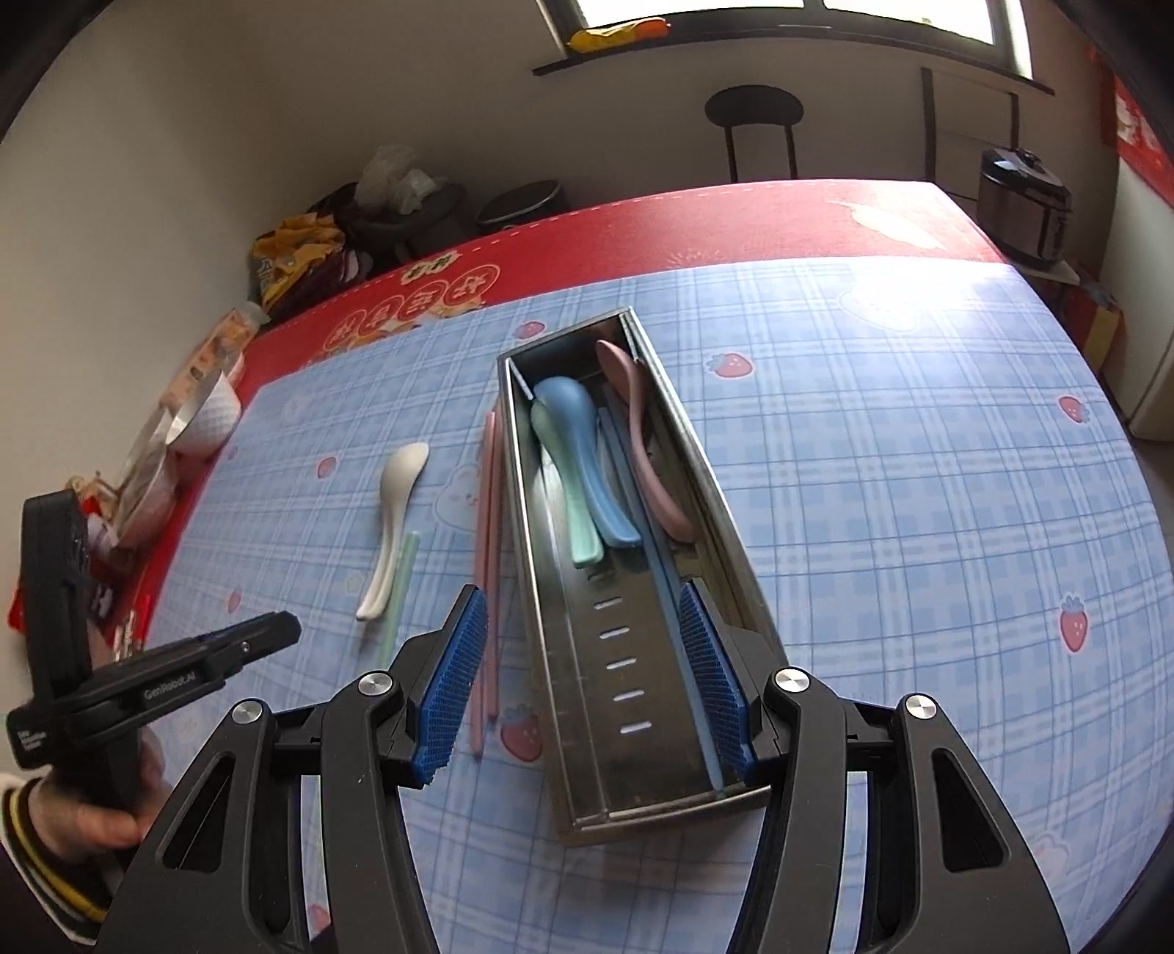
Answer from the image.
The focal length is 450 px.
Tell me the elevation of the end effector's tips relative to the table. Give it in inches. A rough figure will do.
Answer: 3 inches.
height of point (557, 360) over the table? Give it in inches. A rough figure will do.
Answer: 1 inch.
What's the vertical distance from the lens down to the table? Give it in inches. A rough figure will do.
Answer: 8 inches.
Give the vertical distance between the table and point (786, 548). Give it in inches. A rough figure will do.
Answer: 0 inches.
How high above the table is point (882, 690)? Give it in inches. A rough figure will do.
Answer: 0 inches.
